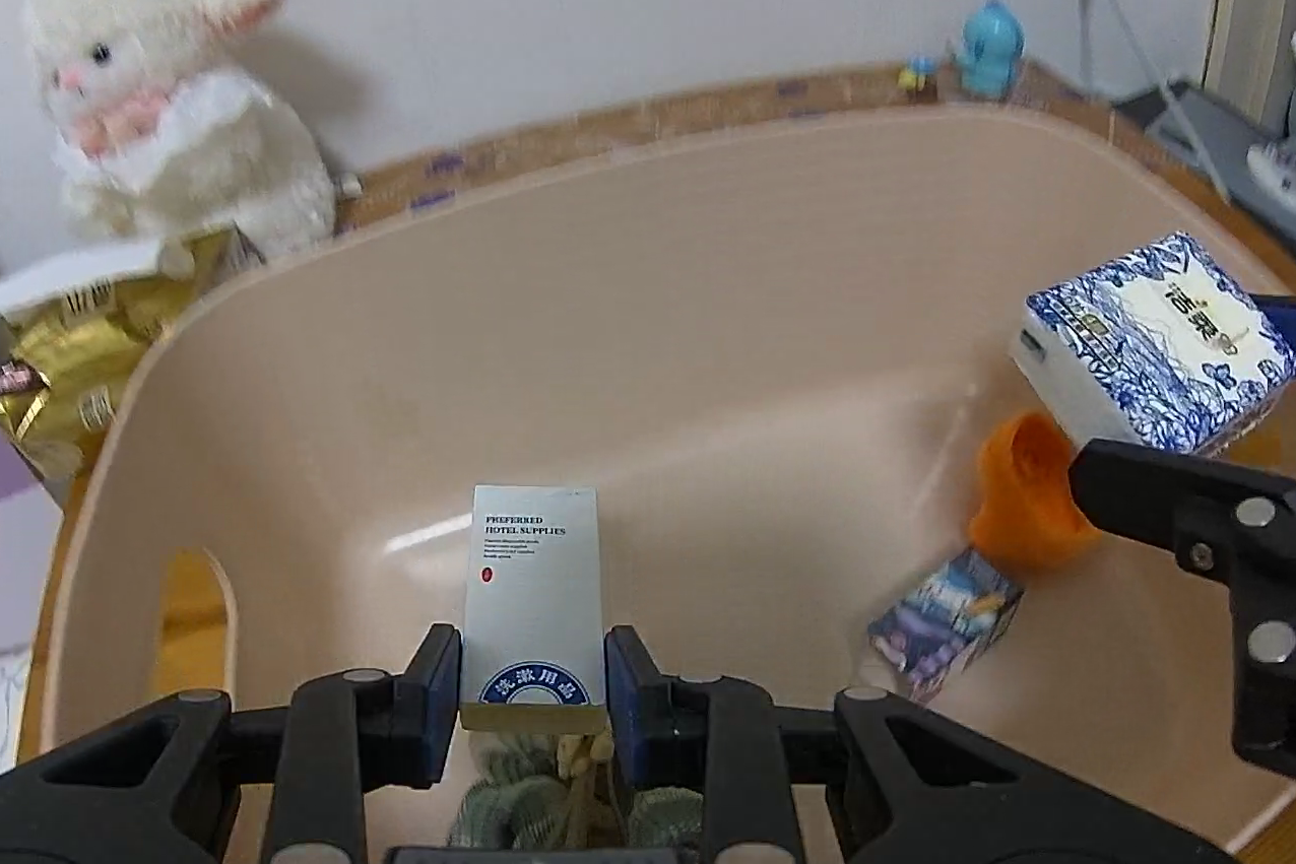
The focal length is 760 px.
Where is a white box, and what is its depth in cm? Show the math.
Position in the image: (535, 671)
Edges: (465, 610), (601, 610)
Size in the image = 601 − 465 = 136 px
True size ≈ 2.8 cm
Distance from the camera = focal length × true size ÷ size in the image = 760 × 2.8 ÷ 136 = 15.6 cm
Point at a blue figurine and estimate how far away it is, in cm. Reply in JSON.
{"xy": [992, 39], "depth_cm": 40.3}
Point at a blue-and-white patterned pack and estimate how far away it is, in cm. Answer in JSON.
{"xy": [1151, 346], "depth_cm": 11.1}
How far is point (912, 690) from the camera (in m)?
0.18
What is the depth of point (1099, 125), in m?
0.40
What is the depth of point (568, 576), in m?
0.16
